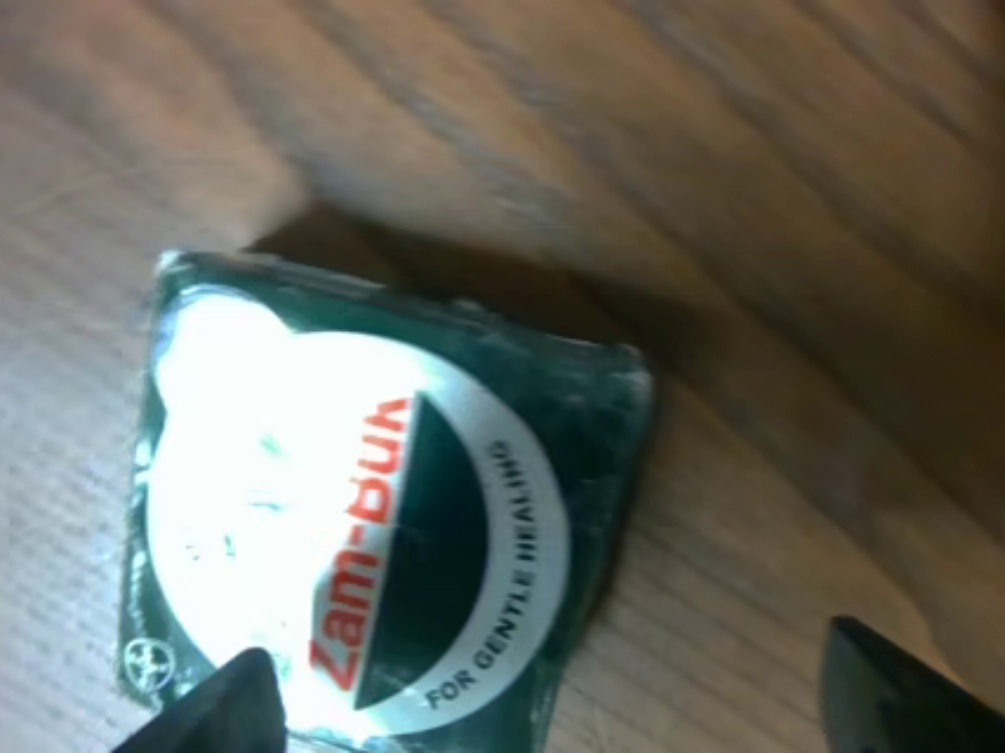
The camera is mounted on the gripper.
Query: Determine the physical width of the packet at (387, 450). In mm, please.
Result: About 62 millimeters
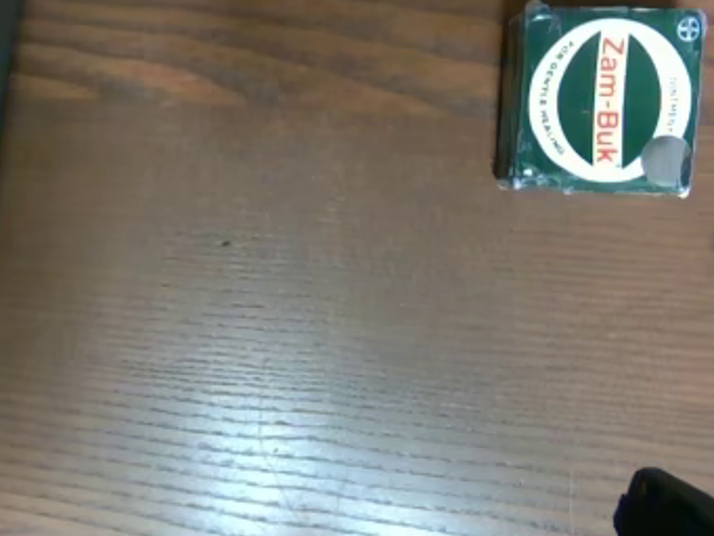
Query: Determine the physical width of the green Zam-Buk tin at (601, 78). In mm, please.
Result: About 65 millimeters
